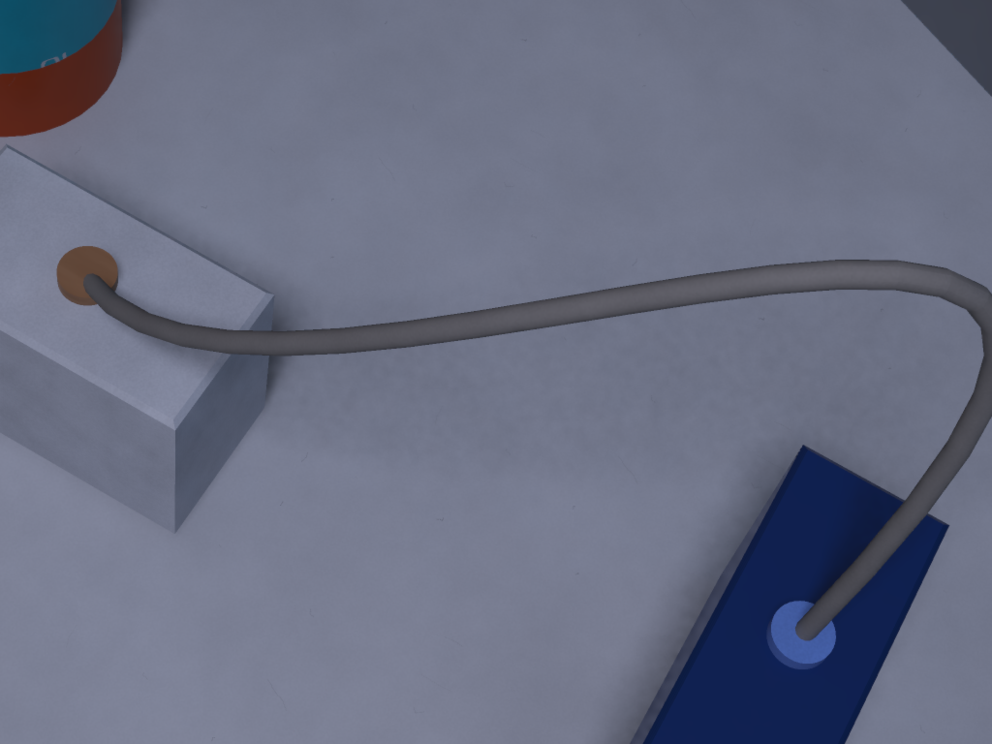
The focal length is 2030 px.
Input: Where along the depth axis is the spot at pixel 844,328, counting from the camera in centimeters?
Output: 77.4
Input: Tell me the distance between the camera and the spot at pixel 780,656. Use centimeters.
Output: 58.3
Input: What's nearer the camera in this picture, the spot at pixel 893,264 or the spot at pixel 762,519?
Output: spot at pixel 893,264
